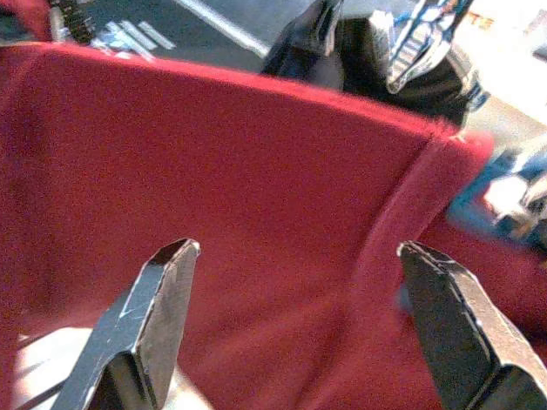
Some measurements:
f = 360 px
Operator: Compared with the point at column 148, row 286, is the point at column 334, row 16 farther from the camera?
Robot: Yep
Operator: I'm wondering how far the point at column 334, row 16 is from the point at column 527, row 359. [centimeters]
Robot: 53 centimeters
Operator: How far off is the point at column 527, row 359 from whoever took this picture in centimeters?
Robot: 6 centimeters
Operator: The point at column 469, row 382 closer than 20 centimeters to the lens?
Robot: Yep
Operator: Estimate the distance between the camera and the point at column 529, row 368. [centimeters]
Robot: 6 centimeters
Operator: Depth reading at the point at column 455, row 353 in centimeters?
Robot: 8 centimeters
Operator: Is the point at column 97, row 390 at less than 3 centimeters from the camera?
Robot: Nope
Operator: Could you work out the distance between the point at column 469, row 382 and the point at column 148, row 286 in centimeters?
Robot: 7 centimeters
